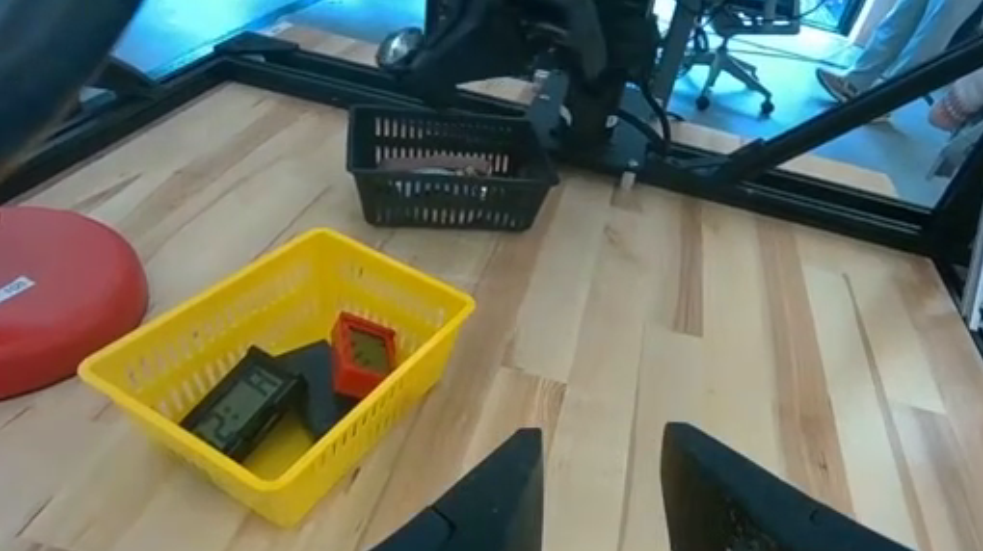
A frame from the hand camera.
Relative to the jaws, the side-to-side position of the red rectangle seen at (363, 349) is 11.7 cm left.
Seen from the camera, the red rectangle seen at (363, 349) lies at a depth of 35.0 cm.
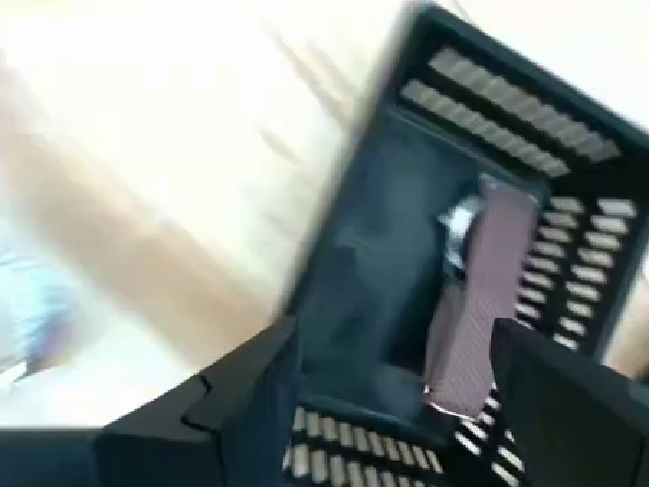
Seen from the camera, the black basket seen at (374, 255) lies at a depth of 19.6 cm.
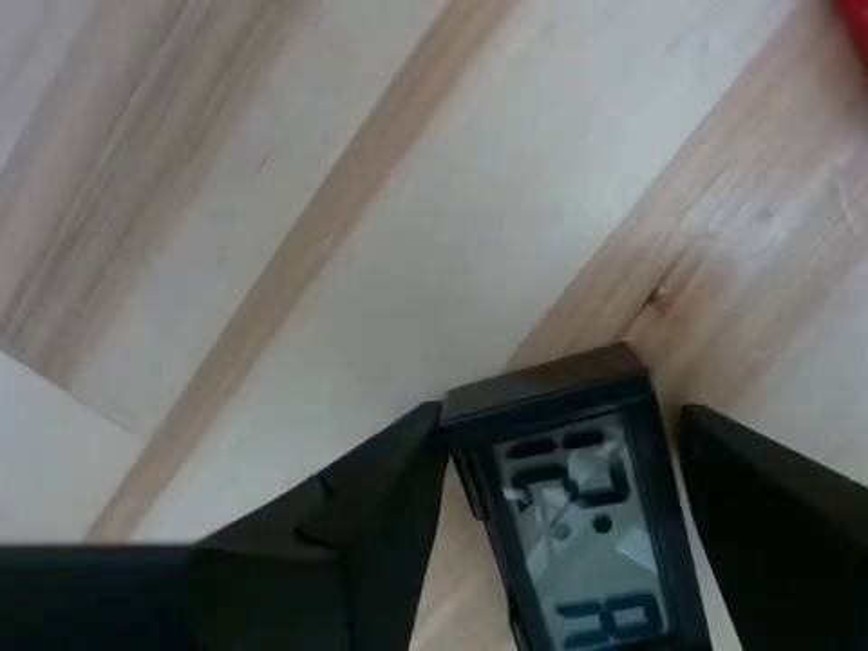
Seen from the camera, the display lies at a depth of 8.4 cm.
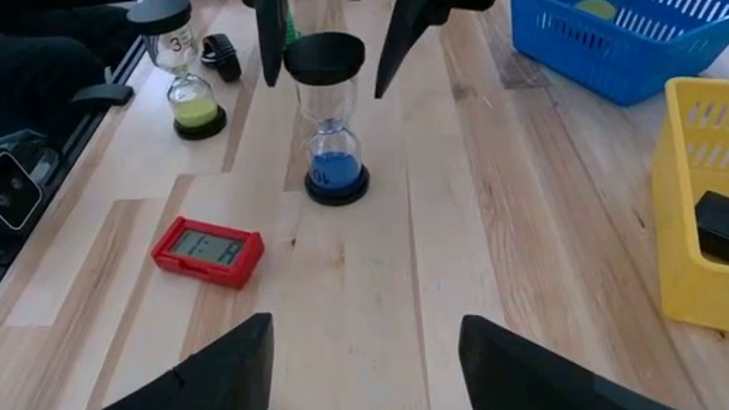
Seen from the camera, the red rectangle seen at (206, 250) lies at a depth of 29.0 cm.
